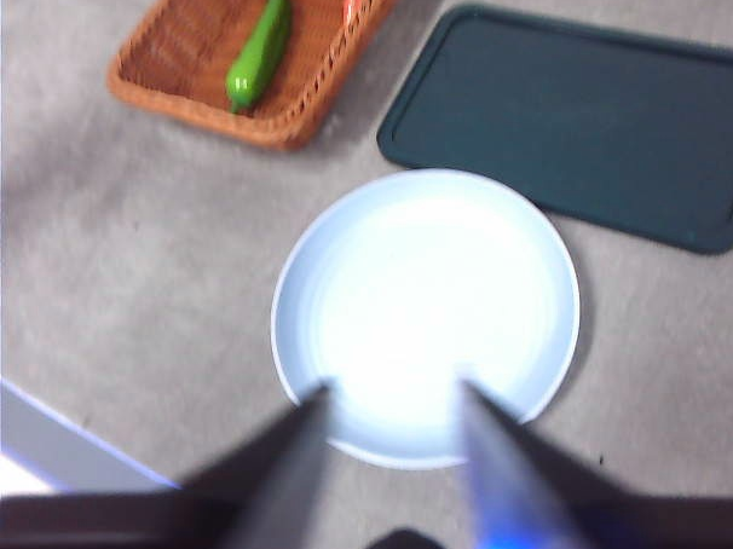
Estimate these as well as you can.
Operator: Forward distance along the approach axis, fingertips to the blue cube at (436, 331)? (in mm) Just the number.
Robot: can't see any blue cube
